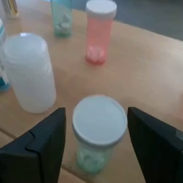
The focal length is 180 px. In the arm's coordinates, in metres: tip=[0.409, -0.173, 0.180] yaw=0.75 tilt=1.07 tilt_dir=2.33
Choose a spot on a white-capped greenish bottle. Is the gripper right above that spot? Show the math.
White-capped greenish bottle: pixel (99, 133)
Where the gripper would land: (100, 114)
Offset right in the picture ≈ -0.002 m
Offset up in the picture ≈ -0.021 m
Picture right, in the arm's axes = (cos(yaw), sin(yaw)) = (cos(0.75), sin(0.75)) = (0.732, 0.682)
Picture up, in the arm's axes = (-sin(yaw), cos(yaw)) = (-0.682, 0.732)
Move = offset right × picture right + offset up × picture up = -0.002 × (0.732, 0.682) + (-0.021) × (-0.682, 0.732) = (0.013, -0.017) m
New position = tip + move = (0.409, -0.173) + (0.013, -0.017) = (0.422, -0.190) m
Distance to move = √(0.013² + (-0.017)²) = 0.021 m
Lined up (within 0.02 m)? 0.021 ≥ 0.02, so no
